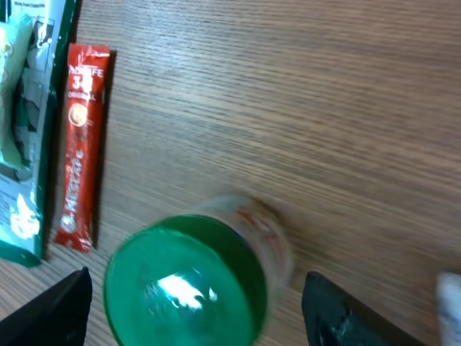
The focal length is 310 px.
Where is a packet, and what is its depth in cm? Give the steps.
Position in the image: (87, 57)
Edges: (74, 248), (89, 46)
Size in the image = √((89 - 74)² + (248 - 46)²) = 203 px
Real size ≈ 15.2 cm
Distance from the camera = focal length × real size / size in the image = 310 × 15.2 / 203 = 23.2 cm
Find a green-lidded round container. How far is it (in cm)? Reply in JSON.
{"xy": [187, 286], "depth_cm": 10.9}
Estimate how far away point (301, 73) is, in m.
0.168
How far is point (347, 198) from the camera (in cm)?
16.3
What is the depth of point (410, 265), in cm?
15.3
